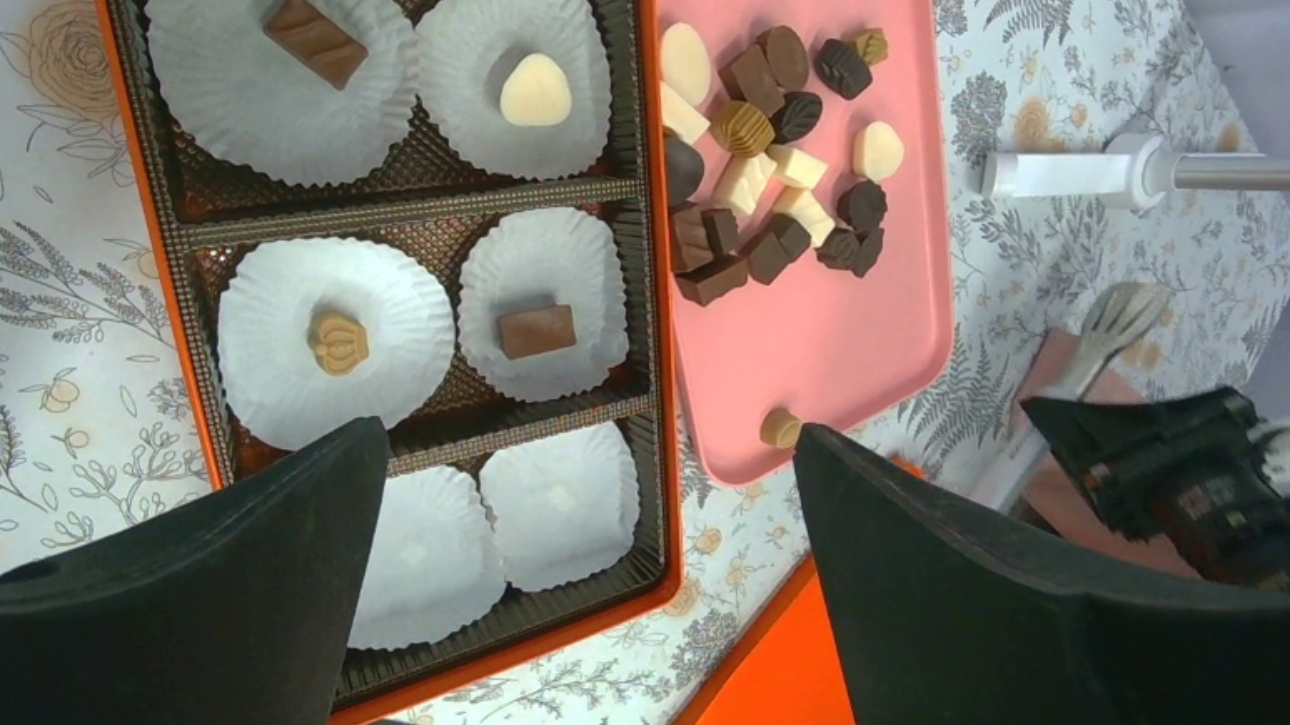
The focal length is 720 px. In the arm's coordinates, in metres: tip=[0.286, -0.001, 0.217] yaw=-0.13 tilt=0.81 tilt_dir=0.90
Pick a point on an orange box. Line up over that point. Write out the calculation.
Orange box: pixel (401, 690)
Going straight down, the gripper lands at: (387, 306)
Offset right in the image ≈ -0.011 m
Offset up in the image ≈ -0.170 m
Image right, in the arm's axes = (cos(yaw), sin(yaw)) = (cos(-0.13), sin(-0.13)) = (0.992, -0.130)
Image up, in the arm's axes = (-sin(yaw), cos(yaw)) = (0.130, 0.992)
Move = offset right * image right + offset up * image up = -0.011 * (0.992, -0.130) + (-0.170) * (0.130, 0.992) = (-0.033, -0.167) m
Goal = tip + move = (0.286, -0.001) + (-0.033, -0.167) = (0.253, -0.168) m
Distance to move = sqrt((-0.033)^2 + (-0.167)^2) = 0.170 m
Already lined up (within 0.02 m)? 0.170 >= 0.02, so no
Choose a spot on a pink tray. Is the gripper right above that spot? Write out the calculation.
Pink tray: pixel (823, 344)
Going straight down, the gripper lands at: (387, 306)
Offset right in the image ≈ 0.273 m
Offset up in the image ≈ -0.045 m
Image right, in the arm's axes = (cos(yaw), sin(yaw)) = (cos(-0.13), sin(-0.13)) = (0.992, -0.130)
Image up, in the arm's axes = (-sin(yaw), cos(yaw)) = (0.130, 0.992)
Move = offset right * image right + offset up * image up = 0.273 * (0.992, -0.130) + (-0.045) * (0.130, 0.992) = (0.265, -0.080) m
Goal = tip + move = (0.286, -0.001) + (0.265, -0.080) = (0.551, -0.081) m
Distance to move = sqrt(0.265^2 + (-0.080)^2) = 0.277 m
Lined up (within 0.02 m)? 0.277 >= 0.02, so no
